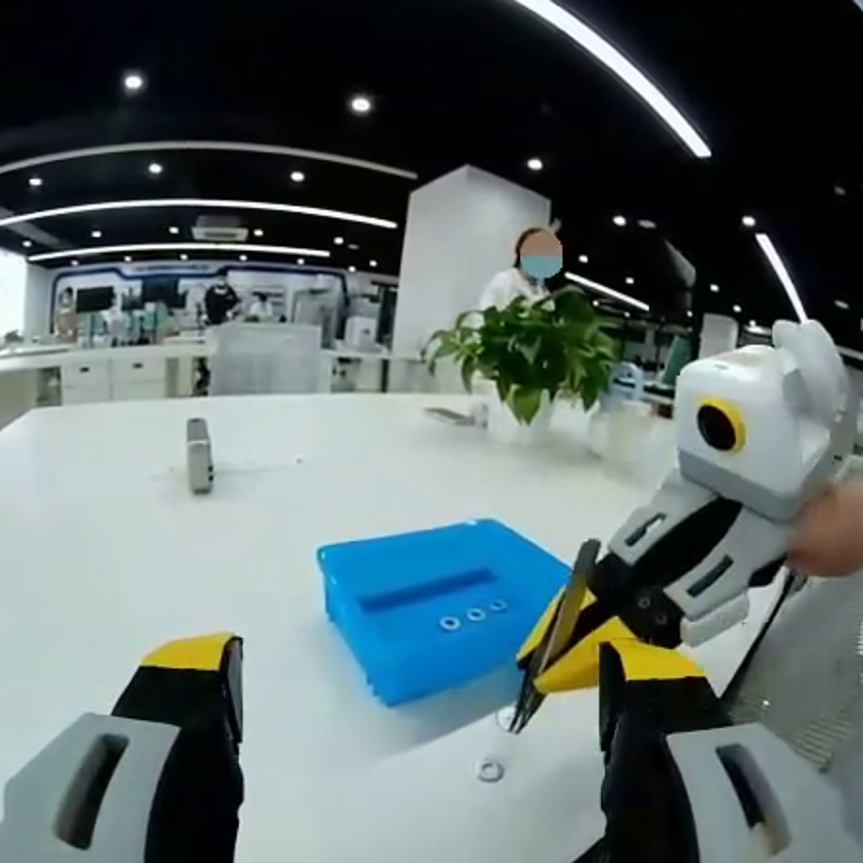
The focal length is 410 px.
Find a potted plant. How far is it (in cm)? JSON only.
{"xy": [546, 349], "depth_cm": 70.8}
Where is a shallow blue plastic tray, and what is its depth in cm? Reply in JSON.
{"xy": [434, 607], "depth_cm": 30.7}
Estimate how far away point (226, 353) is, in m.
1.474
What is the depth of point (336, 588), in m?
0.243
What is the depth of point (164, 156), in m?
2.487
